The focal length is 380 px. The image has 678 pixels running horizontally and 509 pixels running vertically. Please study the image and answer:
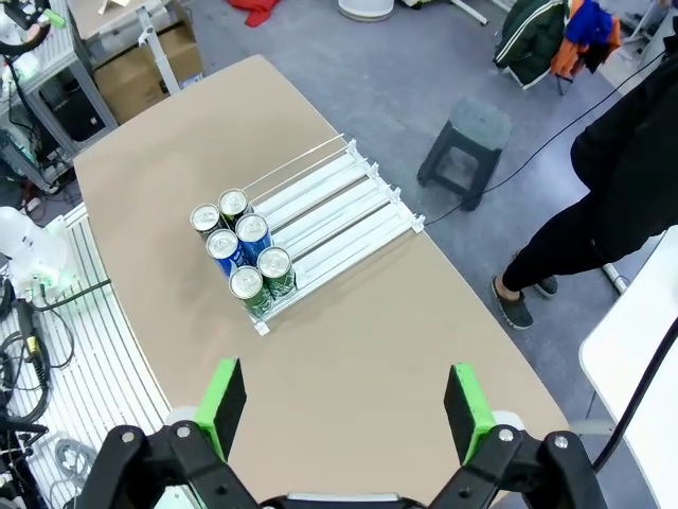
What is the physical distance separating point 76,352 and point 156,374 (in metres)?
0.334

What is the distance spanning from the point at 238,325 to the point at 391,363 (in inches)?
11.28

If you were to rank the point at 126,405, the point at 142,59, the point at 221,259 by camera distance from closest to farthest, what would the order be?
1. the point at 221,259
2. the point at 126,405
3. the point at 142,59

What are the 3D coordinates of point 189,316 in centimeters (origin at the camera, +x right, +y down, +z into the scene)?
(-28.2, 10.0, 68.6)

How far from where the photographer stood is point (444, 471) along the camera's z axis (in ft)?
1.935

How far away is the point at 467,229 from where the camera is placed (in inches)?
69.50

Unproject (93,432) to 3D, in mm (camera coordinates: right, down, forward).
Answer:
(-577, 398, 711)

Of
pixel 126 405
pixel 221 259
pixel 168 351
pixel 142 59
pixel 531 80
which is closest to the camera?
pixel 221 259

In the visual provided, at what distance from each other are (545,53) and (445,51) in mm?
700

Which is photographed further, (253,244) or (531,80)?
(531,80)

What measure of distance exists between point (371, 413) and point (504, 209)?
1.526 metres

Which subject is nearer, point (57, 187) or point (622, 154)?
point (622, 154)

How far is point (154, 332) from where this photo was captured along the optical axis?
2.208 feet

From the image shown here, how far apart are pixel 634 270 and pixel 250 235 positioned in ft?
7.029

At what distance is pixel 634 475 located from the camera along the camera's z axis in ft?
4.277

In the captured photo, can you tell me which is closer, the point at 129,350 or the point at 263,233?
the point at 263,233

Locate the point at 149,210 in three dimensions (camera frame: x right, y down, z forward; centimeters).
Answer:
(-41.2, -11.8, 76.6)

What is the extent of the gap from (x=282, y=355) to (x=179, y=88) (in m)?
1.876

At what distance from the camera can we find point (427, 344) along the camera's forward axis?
2.210ft

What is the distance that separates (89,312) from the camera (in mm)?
814

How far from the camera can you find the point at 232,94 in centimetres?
88.5

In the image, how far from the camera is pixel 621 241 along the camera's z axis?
755mm

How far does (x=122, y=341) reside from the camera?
0.793 metres
